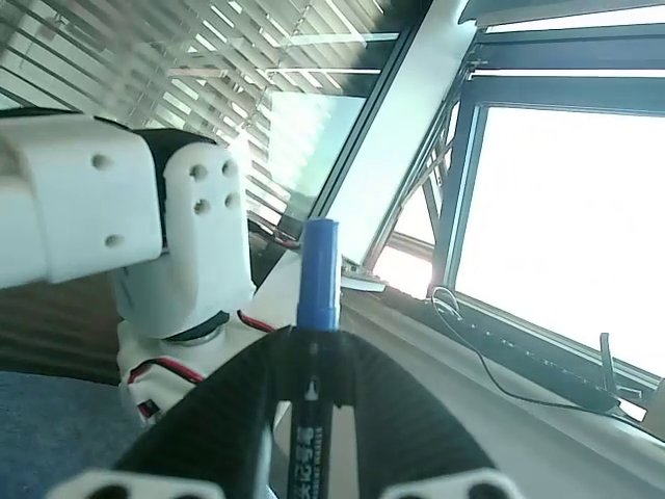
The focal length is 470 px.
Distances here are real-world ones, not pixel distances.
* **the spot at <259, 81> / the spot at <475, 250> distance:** 0.442 metres.
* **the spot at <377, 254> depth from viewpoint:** 0.852 metres.
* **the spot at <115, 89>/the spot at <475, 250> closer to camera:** The spot at <115, 89>.
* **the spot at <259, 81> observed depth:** 0.714 metres.
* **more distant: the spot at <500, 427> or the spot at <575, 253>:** The spot at <575, 253>.
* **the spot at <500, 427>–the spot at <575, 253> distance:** 0.294 metres.
